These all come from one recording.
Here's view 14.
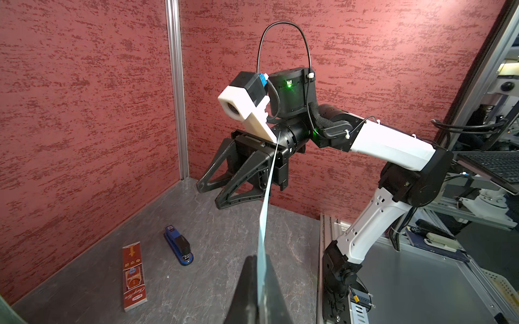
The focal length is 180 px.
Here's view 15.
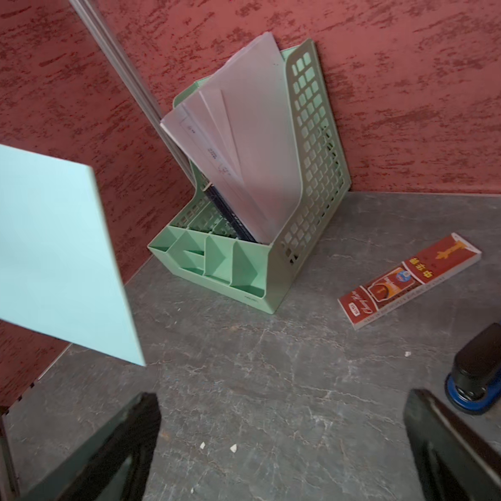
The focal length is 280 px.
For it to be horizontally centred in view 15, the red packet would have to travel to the left.
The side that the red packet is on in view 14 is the left.
